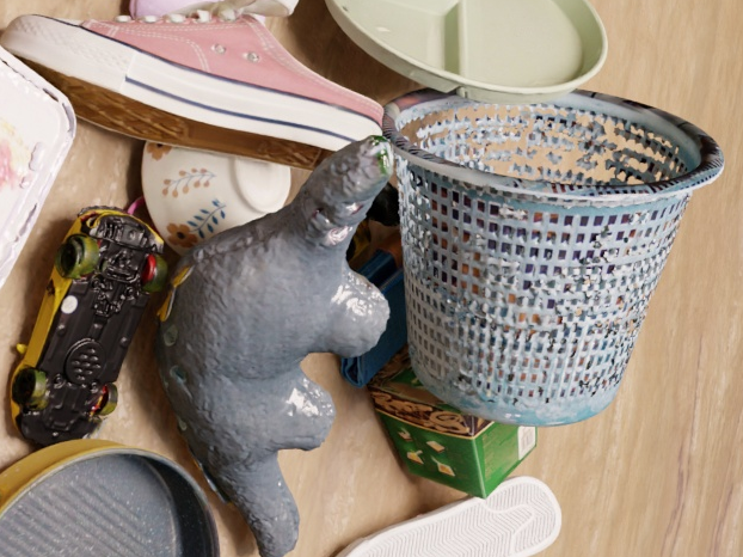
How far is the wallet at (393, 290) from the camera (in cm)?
87.6
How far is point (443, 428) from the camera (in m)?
0.84
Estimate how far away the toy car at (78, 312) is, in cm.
68.2
